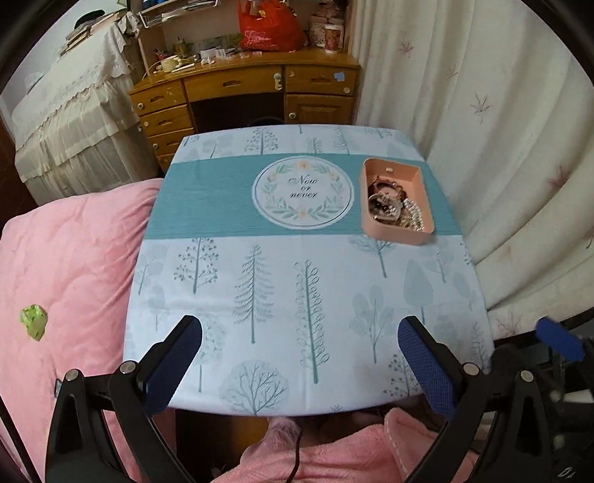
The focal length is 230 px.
| true distance the pink box at column 395, row 226 to the spot at pixel column 275, row 255 | 20.9 centimetres |
| lens-to-pink tray distance | 40.8 centimetres |
| range to the desk at column 242, row 86 | 91.8 centimetres |
| point-to-point distance the spot at pixel column 218, row 353–the spot at pixel column 337, row 322 | 18.4 centimetres |
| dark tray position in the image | can't see any dark tray |
| direct distance the spot at pixel column 448, row 118–the spot at pixel column 479, row 188 | 17.6 centimetres |
